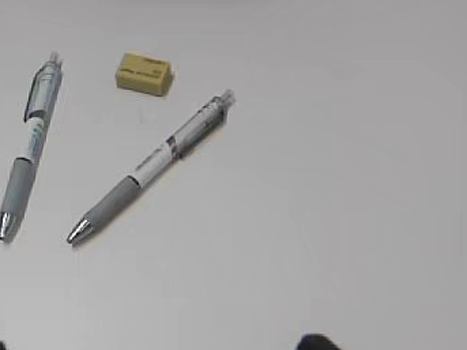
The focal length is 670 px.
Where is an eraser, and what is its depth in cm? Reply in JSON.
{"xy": [147, 75], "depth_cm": 43.2}
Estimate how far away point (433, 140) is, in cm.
40.7
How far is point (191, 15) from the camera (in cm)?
47.2
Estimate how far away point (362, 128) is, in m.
0.414
